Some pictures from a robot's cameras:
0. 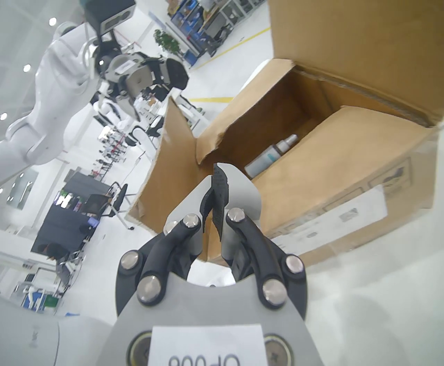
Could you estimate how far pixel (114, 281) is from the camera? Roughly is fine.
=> About 224cm.
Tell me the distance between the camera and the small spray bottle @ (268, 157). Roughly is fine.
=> About 36cm.
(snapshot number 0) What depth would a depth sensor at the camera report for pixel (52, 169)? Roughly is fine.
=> About 458cm.
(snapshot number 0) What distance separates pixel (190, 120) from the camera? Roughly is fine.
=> About 283cm.
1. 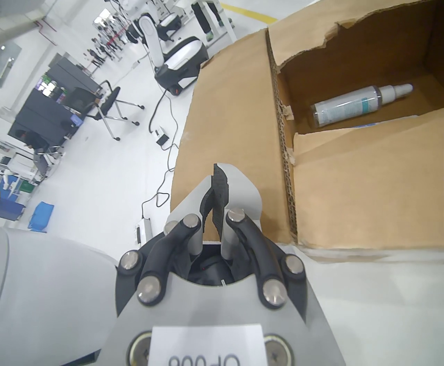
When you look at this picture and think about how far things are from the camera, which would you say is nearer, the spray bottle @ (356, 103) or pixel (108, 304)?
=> The spray bottle @ (356, 103).
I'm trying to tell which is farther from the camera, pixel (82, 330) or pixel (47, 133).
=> Pixel (47, 133).
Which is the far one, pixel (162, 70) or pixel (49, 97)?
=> Pixel (49, 97).
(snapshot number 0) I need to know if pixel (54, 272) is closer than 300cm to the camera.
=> No.
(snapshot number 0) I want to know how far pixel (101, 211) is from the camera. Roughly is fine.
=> About 260cm.
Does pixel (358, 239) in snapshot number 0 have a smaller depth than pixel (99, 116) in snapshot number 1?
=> Yes.
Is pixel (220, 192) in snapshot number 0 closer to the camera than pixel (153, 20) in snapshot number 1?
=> Yes.
